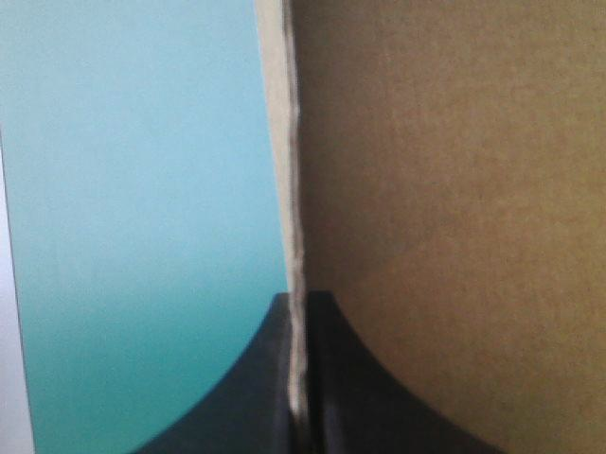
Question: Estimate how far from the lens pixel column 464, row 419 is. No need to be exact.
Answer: About 6 in.

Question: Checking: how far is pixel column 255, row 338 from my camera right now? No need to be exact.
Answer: It's about 4 in away.

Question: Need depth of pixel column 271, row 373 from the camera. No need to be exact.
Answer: Pixel column 271, row 373 sits about 3 in away.

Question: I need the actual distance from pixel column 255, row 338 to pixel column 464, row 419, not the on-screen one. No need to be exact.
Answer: About 4 in.

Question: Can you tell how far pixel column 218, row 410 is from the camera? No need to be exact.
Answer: 3 in, roughly.

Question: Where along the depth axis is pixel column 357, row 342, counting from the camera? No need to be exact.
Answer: Roughly 4 in from the viewpoint.

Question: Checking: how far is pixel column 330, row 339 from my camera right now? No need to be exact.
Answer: About 4 in.

